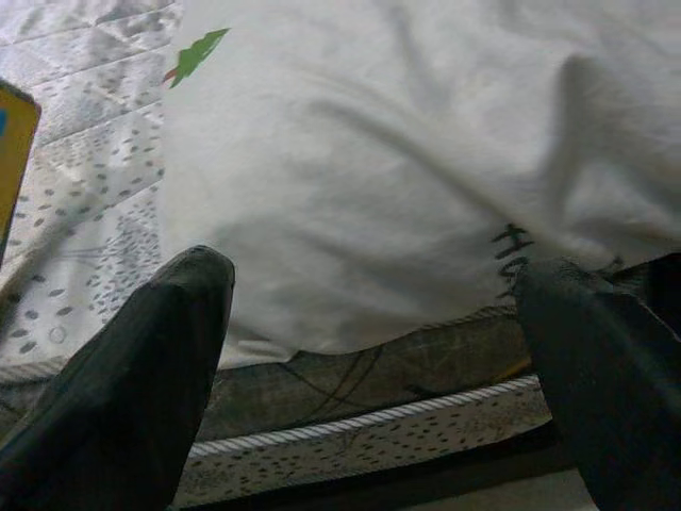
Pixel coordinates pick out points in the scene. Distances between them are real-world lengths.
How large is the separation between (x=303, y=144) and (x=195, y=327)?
0.127 meters

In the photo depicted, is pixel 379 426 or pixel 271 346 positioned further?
pixel 379 426

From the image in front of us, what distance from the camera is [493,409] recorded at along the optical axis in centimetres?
33.1

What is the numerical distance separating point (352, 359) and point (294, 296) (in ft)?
0.218

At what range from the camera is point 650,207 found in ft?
0.600

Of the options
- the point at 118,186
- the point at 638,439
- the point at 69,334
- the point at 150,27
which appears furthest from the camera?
the point at 150,27

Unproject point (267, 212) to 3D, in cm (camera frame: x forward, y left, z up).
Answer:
(19.2, 3.2, 1.7)

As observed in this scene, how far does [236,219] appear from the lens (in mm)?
195

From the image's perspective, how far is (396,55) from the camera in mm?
188

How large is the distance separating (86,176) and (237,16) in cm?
18.9

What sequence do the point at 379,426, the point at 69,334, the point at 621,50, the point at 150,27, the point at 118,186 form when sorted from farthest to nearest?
1. the point at 150,27
2. the point at 118,186
3. the point at 379,426
4. the point at 69,334
5. the point at 621,50

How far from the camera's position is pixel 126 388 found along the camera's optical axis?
2.27 inches

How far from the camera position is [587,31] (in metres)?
0.173

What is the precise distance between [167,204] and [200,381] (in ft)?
0.553

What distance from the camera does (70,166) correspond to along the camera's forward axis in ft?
1.154

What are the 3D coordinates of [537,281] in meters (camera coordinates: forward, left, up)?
(0.091, -0.042, -0.006)

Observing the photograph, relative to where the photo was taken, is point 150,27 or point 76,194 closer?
point 76,194

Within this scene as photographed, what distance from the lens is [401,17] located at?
196 millimetres

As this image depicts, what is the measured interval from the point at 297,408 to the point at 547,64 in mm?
218

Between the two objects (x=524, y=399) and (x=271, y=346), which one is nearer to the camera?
(x=271, y=346)

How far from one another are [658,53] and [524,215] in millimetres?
79

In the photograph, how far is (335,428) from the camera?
27.3 cm

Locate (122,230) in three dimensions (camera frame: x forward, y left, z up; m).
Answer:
(0.308, 0.155, 0.015)
